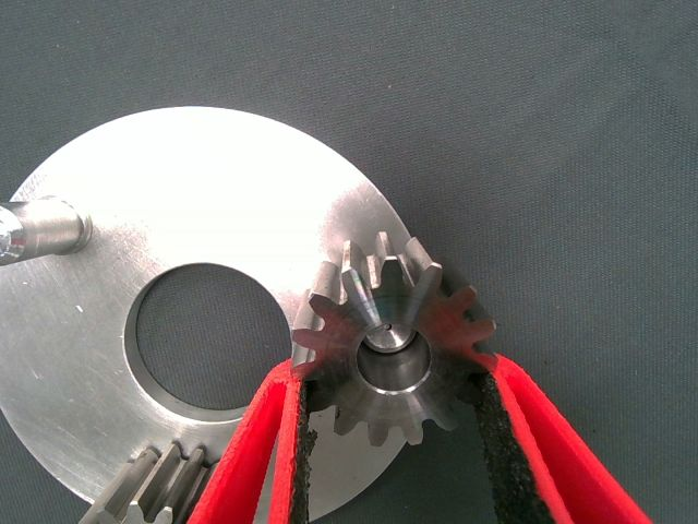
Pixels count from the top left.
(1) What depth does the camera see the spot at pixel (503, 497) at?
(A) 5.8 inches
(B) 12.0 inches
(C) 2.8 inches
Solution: C
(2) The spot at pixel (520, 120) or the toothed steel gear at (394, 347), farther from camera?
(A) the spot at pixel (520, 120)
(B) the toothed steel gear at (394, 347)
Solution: A
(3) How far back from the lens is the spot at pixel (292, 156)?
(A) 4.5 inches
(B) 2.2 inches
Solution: A
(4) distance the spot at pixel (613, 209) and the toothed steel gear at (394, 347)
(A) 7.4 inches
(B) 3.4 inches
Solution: B
